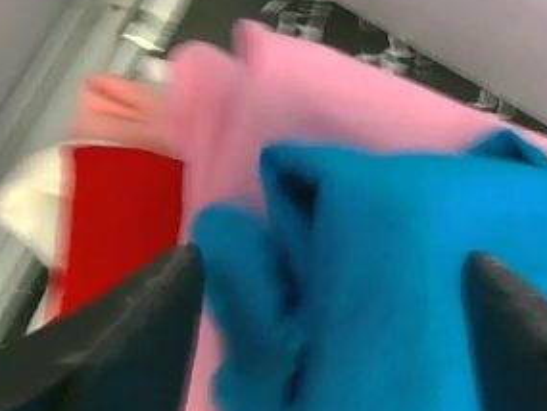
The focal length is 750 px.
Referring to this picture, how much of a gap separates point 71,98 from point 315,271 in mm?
231

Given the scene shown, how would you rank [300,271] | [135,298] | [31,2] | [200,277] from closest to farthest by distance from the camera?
[135,298], [200,277], [300,271], [31,2]

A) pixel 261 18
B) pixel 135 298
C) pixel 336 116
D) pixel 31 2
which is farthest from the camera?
pixel 261 18

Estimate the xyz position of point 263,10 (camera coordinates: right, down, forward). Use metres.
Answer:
(-0.005, -0.104, 0.397)

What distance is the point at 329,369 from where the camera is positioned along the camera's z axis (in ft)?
0.619

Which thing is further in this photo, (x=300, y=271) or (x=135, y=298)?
(x=300, y=271)

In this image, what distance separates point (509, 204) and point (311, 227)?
0.195 ft

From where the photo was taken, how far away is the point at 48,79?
39.0cm

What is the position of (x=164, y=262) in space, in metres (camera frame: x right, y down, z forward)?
(-0.019, 0.010, 0.137)

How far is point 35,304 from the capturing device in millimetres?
365

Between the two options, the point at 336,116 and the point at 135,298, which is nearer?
the point at 135,298

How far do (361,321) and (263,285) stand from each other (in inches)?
1.09

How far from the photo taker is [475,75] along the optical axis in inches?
16.00

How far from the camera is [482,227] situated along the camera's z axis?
208 mm

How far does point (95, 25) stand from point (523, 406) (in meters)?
0.351

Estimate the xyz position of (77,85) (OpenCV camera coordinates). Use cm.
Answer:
(-9.9, -6.2, 39.0)

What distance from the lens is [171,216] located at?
0.827 feet

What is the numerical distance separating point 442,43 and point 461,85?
3.3 centimetres

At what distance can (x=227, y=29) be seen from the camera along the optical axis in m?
0.393

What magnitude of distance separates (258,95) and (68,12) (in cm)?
22.2

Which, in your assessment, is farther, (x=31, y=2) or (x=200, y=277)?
(x=31, y=2)

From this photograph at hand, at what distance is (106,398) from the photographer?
0.301 feet

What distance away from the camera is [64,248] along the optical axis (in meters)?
0.244
